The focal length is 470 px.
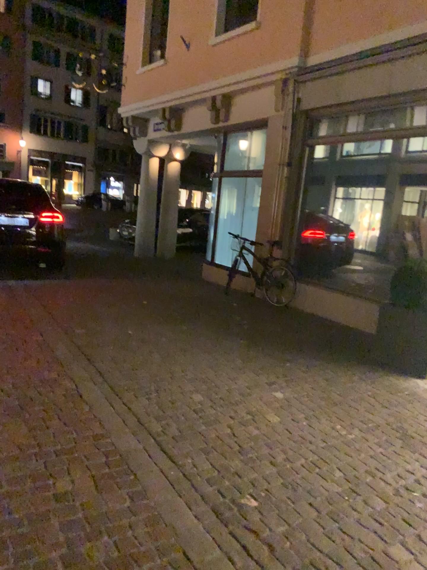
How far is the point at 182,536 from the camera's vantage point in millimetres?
2068

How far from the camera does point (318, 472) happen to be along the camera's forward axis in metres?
2.66

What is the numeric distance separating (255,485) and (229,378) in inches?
59.6

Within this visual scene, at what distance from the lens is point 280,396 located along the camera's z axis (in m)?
3.68

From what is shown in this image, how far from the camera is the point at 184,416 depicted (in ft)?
10.7

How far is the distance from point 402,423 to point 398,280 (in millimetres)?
1637

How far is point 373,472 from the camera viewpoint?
270cm

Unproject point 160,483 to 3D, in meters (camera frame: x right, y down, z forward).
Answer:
(-0.28, 1.07, 2.46)

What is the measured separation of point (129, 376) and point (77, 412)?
76 cm

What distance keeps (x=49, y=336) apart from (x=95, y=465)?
2.48 metres

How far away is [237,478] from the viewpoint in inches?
100

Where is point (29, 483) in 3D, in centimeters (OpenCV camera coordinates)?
(-91, 101, 233)

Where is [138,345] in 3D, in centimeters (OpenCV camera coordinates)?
(-75, 67, 472)

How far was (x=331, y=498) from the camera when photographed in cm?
242

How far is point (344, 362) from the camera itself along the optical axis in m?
4.58

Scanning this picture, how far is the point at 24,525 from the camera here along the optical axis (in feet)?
6.66

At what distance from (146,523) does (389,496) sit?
1.28m
